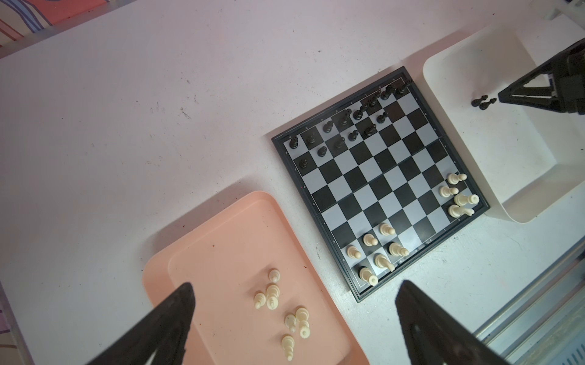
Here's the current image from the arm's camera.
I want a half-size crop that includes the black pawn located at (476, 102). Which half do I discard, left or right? Left.
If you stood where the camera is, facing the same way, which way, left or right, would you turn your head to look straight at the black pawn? Right.
